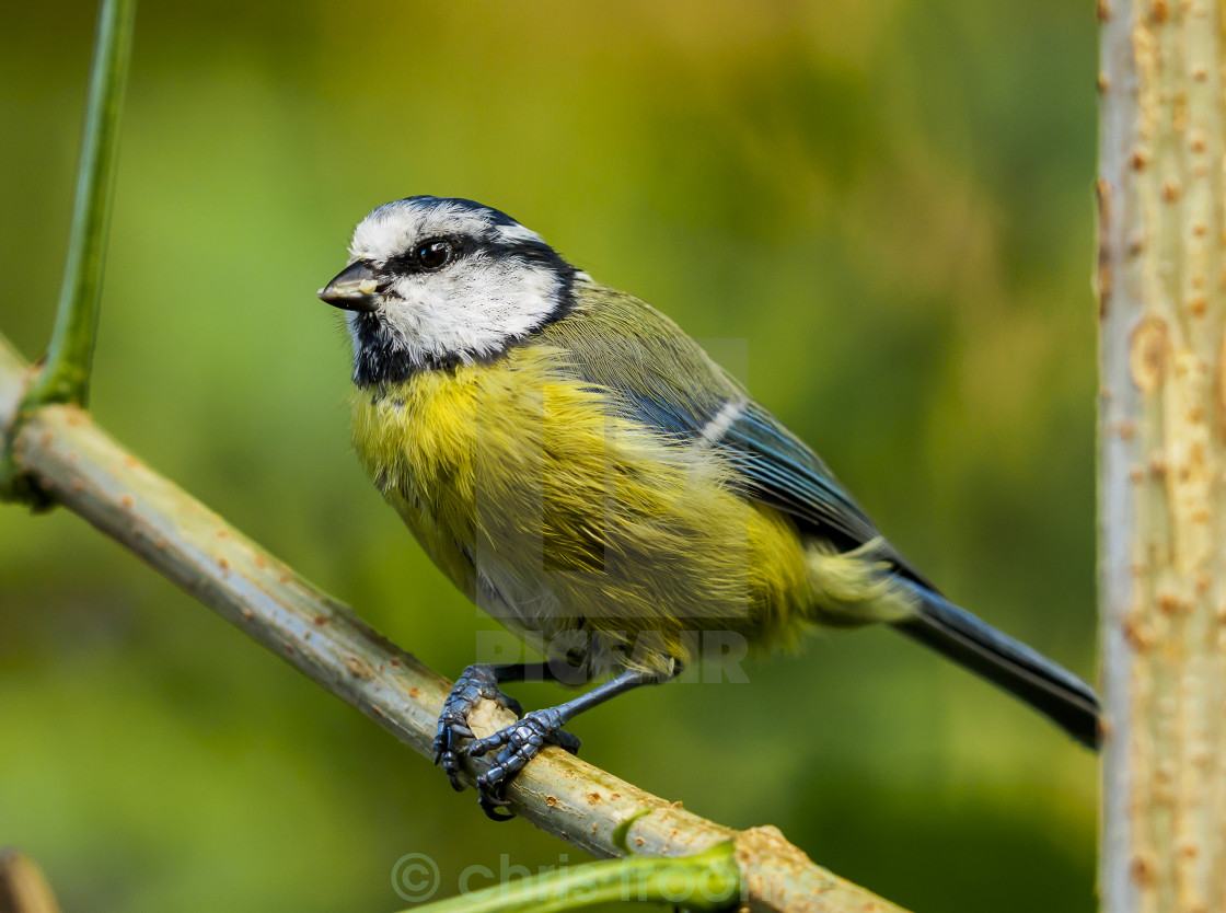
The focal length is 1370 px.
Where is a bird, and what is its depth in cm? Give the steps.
Position in the image: (605, 484)
Edges: (324, 288), (1096, 741)
Size in the image = √((1096 - 324)² + (741 - 288)²) = 895 px
Physical size ≈ 11.0 cm
Distance = focal length × physical size / size in the image = 1370 × 11.0 / 895 = 16.8 cm
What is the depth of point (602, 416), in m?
0.16
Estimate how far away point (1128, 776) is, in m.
0.11
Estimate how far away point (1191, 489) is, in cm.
10.6
